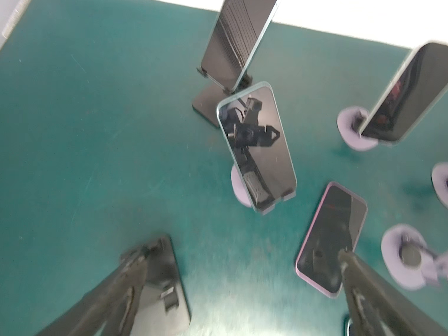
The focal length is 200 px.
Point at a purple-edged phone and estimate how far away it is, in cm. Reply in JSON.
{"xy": [335, 229], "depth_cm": 31.6}
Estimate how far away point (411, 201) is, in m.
0.350
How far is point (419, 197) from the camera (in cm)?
35.3
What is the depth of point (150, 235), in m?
0.294
